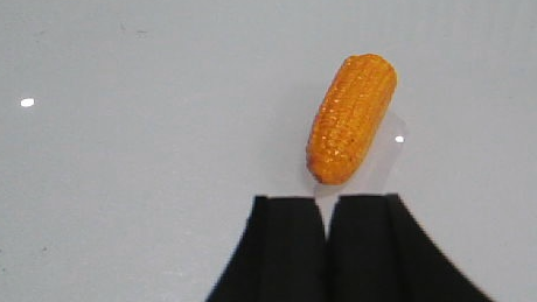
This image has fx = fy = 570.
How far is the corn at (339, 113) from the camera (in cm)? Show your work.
True span ≈ 4.2 cm
Edges: (320, 105), (375, 130)
Apparent span = sqrt((375 - 320)^2 + (130 - 105)^2) = 60 px
Distance from the camera = focal length * true span / apparent span = 570 * 4.2 / 60 = 39.9 cm
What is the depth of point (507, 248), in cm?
34.0
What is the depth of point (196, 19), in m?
0.592
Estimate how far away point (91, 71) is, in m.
0.490
